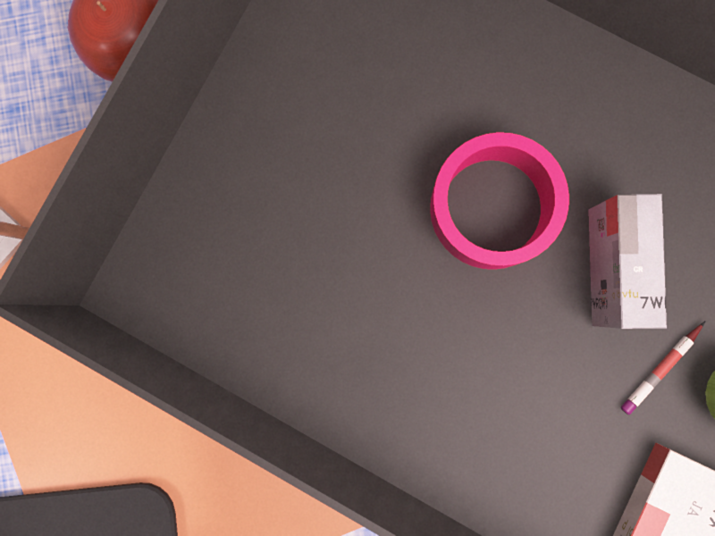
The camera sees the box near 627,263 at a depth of 0.463 meters.
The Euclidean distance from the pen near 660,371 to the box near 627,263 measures 0.108 meters.
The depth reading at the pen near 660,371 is 0.518 meters.
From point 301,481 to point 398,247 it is 0.200 meters.
